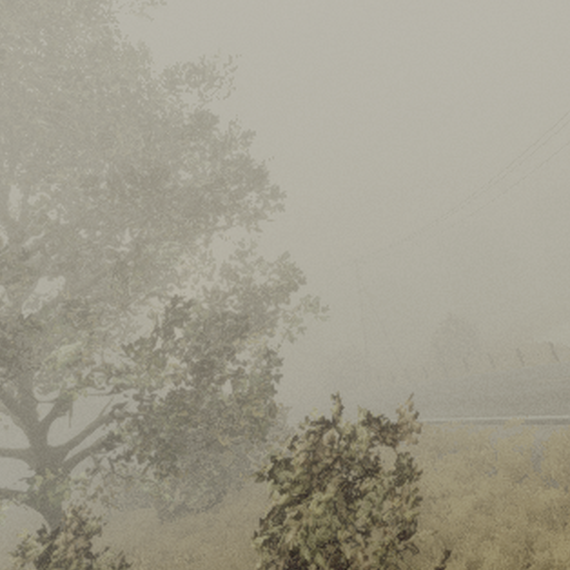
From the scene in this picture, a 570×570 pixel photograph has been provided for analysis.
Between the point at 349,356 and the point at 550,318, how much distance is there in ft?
64.1

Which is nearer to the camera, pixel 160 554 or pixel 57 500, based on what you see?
pixel 57 500

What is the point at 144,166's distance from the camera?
16658 mm

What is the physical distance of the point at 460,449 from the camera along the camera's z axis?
16.3m

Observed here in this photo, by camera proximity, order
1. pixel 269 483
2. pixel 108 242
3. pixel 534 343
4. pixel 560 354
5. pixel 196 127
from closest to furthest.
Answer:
pixel 269 483
pixel 196 127
pixel 108 242
pixel 560 354
pixel 534 343

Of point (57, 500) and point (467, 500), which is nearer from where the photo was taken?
point (467, 500)

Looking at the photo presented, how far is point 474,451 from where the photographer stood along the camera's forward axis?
1472cm

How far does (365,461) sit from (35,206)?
11.7m

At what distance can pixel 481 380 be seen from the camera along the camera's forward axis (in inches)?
1080

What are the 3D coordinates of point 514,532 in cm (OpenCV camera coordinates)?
(380, 403, 937)

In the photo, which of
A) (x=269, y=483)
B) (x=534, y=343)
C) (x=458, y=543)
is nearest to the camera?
(x=269, y=483)

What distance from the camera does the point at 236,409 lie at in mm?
13632

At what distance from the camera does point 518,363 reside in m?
30.3

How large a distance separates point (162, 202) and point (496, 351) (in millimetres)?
30270

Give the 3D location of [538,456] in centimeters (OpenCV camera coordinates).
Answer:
(605, 405, 1336)

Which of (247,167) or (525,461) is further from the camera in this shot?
(247,167)

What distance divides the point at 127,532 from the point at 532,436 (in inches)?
552

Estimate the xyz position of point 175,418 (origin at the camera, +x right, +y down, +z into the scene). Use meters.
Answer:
(-2.37, 2.99, 14.11)

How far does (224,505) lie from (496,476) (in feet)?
34.3

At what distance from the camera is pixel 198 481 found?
19.4 meters

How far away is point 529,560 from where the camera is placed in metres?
8.56
